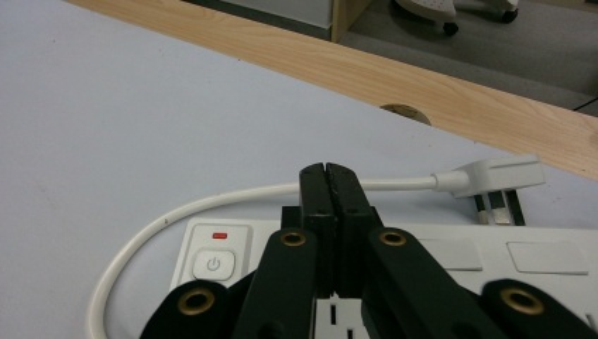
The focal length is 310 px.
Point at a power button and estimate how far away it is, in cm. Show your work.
Location: (215, 262)
Endpoints: (193, 265), (233, 265)
Span in pixels = 233 − 193 = 40 px
Actual span ≈ 1.7 cm
Distance from the camera = focal length × actual span / span in pixels = 310 × 1.7 / 40 = 13.2 cm
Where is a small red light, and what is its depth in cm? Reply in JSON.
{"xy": [219, 236], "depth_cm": 14.1}
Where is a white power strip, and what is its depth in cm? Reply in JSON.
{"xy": [545, 257], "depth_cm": 13.4}
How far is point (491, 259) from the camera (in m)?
0.135
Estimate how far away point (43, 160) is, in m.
0.206
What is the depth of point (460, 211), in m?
0.178
